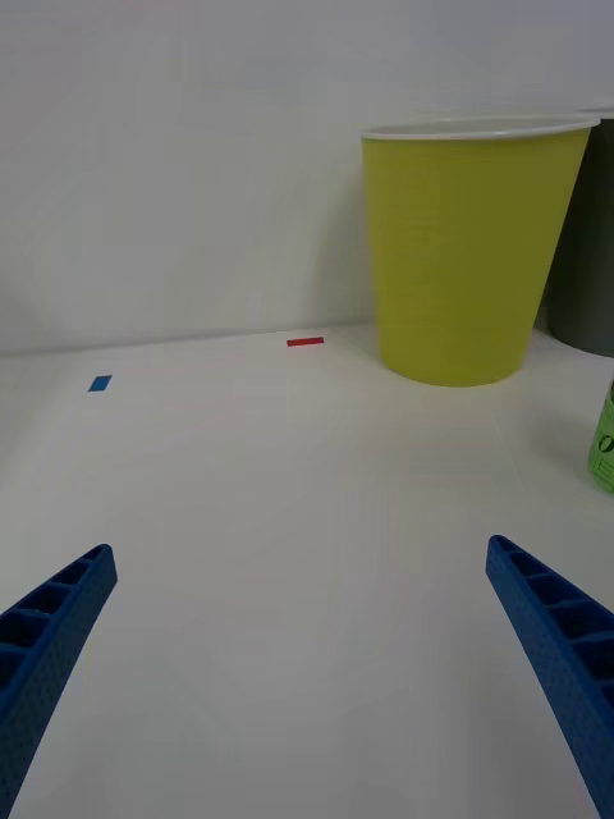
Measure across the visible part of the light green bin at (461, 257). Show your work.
Real span ≈ 27.5 cm
Edges: (486, 120), (504, 378)
Span in pixels = √((504 - 486)² + (378 - 120)²) = 259 px
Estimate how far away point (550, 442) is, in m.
0.422
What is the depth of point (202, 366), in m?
0.587
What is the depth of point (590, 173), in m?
0.476
